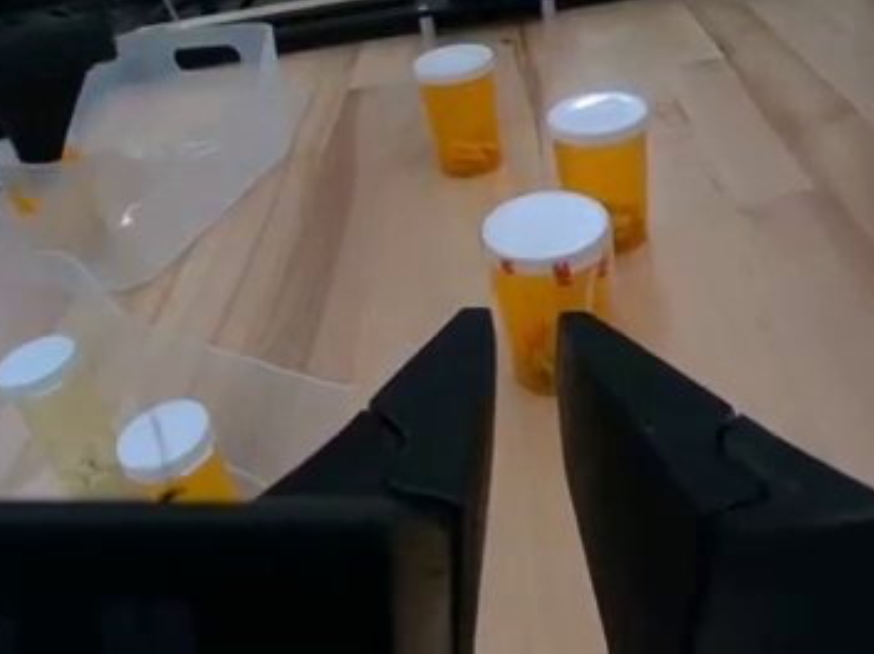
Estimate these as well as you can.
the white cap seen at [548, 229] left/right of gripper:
right
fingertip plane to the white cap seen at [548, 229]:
0.171 m
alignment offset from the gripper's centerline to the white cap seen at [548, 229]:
0.019 m to the right / 0.046 m down
